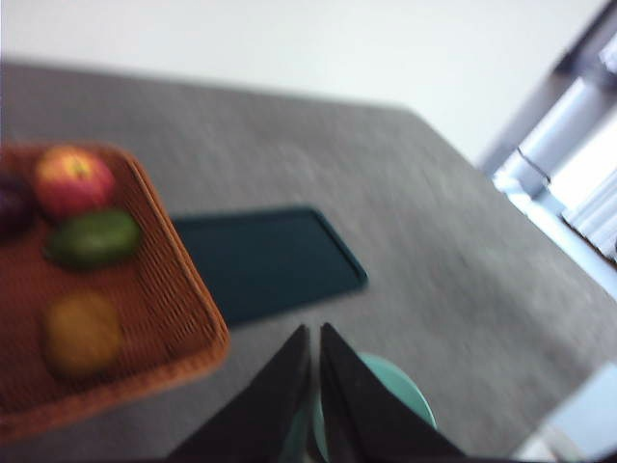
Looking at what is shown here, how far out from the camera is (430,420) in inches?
16.41

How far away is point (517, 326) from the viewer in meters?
0.690

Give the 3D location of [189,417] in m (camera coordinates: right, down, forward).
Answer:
(-0.109, 0.159, 0.378)

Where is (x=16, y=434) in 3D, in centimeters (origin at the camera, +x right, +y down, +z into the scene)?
(-18.4, 12.5, 26.9)

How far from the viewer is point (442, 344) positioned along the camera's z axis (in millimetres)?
584

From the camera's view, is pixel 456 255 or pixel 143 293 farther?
pixel 456 255

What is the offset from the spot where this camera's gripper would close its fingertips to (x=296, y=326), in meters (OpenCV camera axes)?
(-0.023, 0.078, 0.376)

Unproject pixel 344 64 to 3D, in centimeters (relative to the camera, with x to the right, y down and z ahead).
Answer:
(6.5, -37.9, 98.9)

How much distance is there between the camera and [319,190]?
728mm

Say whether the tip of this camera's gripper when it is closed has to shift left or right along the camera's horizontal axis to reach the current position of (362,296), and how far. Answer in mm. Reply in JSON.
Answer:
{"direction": "right", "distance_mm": 62}

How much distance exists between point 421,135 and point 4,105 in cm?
87.7

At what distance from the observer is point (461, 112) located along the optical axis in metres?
1.411

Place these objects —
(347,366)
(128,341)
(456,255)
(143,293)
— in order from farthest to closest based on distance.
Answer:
(456,255), (143,293), (128,341), (347,366)

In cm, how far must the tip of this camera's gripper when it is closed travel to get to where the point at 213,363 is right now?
25.9

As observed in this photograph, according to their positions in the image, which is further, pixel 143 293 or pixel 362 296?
pixel 362 296

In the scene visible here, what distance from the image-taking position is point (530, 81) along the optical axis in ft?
4.897

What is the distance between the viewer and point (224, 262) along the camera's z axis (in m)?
0.517

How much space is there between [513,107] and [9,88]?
4.978 ft

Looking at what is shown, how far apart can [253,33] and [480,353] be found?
66.8 centimetres

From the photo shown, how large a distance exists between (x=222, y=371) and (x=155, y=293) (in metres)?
0.099

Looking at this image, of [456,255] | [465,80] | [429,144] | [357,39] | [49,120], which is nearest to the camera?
[49,120]

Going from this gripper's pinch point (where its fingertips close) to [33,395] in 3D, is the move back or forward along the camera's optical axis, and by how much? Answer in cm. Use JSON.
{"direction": "forward", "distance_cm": 20.9}

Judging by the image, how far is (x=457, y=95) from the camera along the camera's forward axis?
1.321 meters

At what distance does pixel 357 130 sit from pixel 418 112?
0.405m

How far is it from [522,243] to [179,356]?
75.9 centimetres

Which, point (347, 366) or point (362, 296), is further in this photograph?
point (362, 296)

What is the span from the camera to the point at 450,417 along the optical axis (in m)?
0.502
